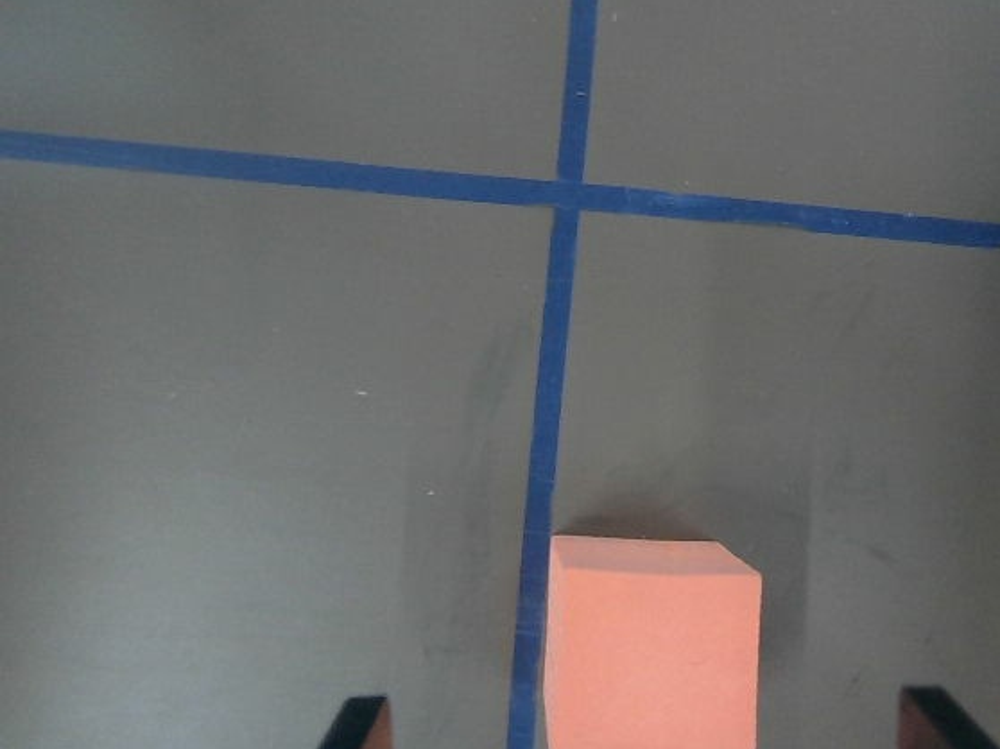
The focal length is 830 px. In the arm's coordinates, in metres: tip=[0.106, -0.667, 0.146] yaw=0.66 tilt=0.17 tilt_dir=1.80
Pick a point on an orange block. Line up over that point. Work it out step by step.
Orange block: at (651, 619)
Going straight down, the gripper lands at: (599, 622)
Error right in the picture ≈ 0.016 m
Error up in the picture ≈ 0.001 m
Picture right, in the arm's axes = (cos(yaw), sin(yaw)) = (cos(0.66), sin(0.66)) = (0.790, 0.613)
Picture up, in the arm's axes = (-sin(yaw), cos(yaw)) = (-0.613, 0.790)
Move = error right × picture right + error up × picture up = 0.016 × (0.790, 0.613) + 0.001 × (-0.613, 0.790) = (0.012, 0.011) m
Target = tip + move = (0.106, -0.667) + (0.012, 0.011) = (0.118, -0.656) m
Length of the move = √(0.012² + 0.011²) = 0.016 m
Lined up before moving (within 0.02 m)? 0.016 < 0.02, so yes
